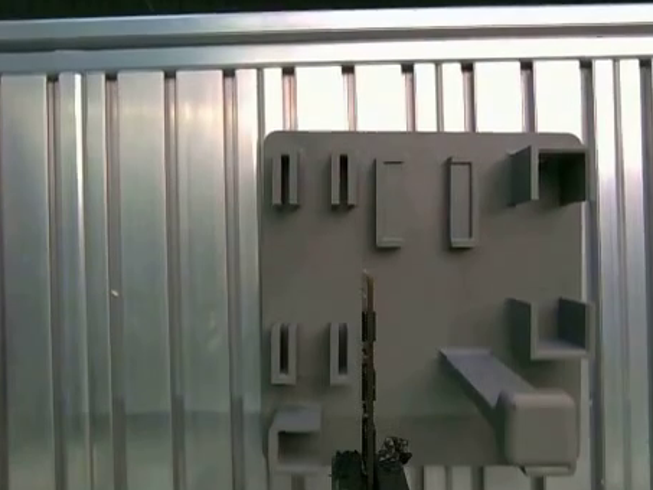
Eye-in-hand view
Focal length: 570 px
what depth is the spot at pixel (x=313, y=309) at
I need it in centimetres. Answer: 37.0
How distant is the spot at pixel (x=221, y=430) from the spot at pixel (x=118, y=479) (centimetres)? Answer: 7.6
Along the viewing direction, how far away is the spot at pixel (x=221, y=430) (centimetres)? Answer: 37.6
Give me the range from the camera to the spot at pixel (x=610, y=415). I need it in centimetres. Answer: 37.4
Under 50 cm from the camera, the spot at pixel (x=257, y=366)? Answer: Yes
So how far is the spot at pixel (x=257, y=366) from the spot at pixel (x=313, y=309) (centimetres)? Answer: 5.4
From the spot at pixel (x=610, y=415), how far is the spot at pixel (x=437, y=371) (centimetres)? Answer: 11.9
